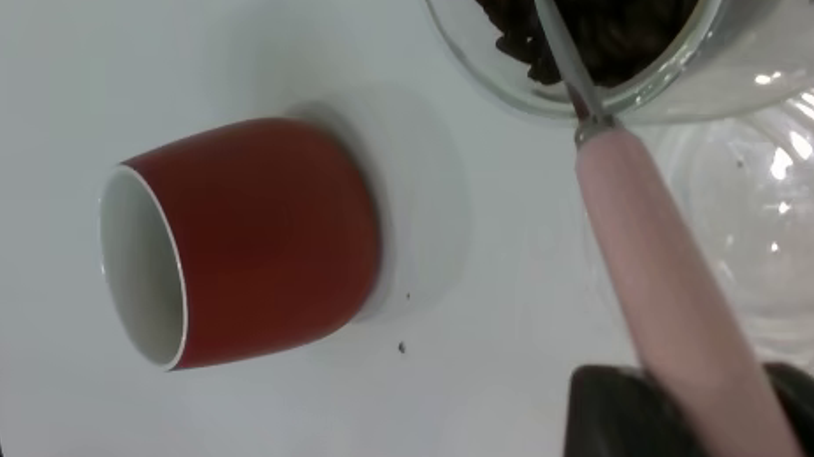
the red cup at pixel (241, 229) grip opening = 11.0 centimetres
the red cup at pixel (241, 229) vs the spoon at pixel (690, 343) nearer = the spoon
